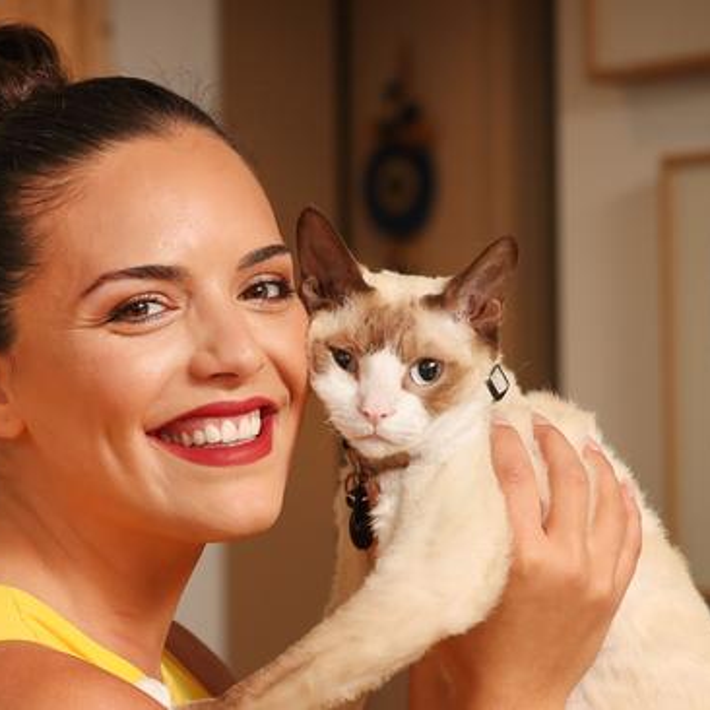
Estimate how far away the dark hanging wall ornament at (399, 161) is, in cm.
249.8
